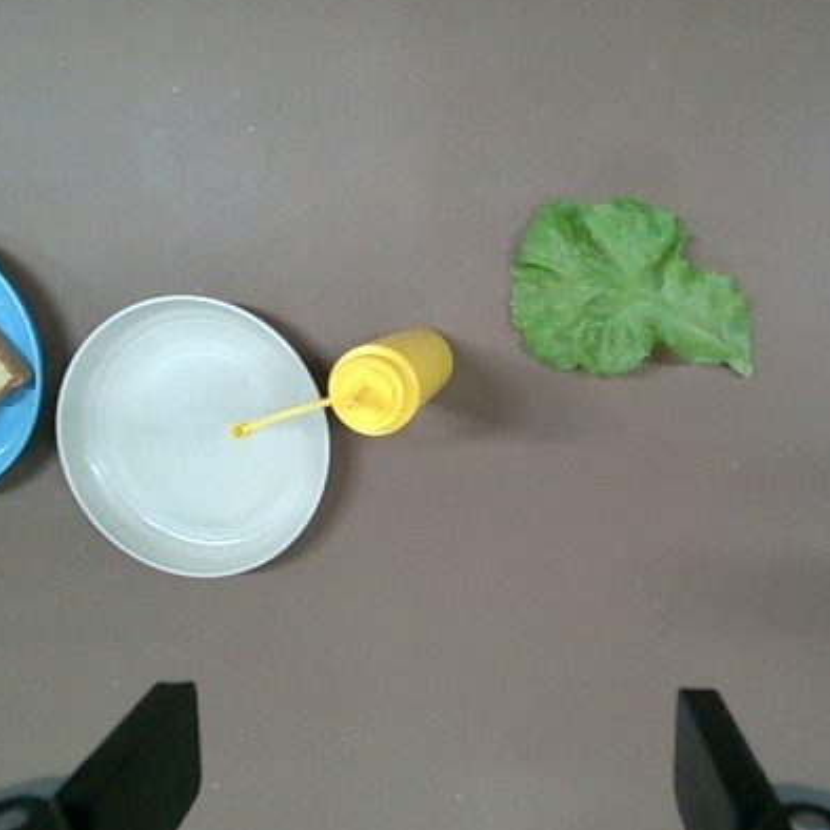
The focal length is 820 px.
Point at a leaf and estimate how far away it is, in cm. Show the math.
Location: (607, 289)
Edge pixels: (512, 287), (734, 287)
Size in pixels = 734 - 512 = 222 px
Actual size ~ 14.2 cm
Distance = focal length * actual size / size in pixels = 820 * 14.2 / 222 = 52.5 cm
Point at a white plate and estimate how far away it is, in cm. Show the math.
Location: (201, 502)
Edge pixels: (192, 298), (192, 576)
Size in pixels = 576 - 298 = 278 px
Actual size ~ 19.7 cm
Distance = focal length * actual size / size in pixels = 820 * 19.7 / 278 = 58.1 cm
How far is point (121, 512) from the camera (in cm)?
58.5
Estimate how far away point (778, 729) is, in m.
0.574
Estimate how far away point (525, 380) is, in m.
0.553
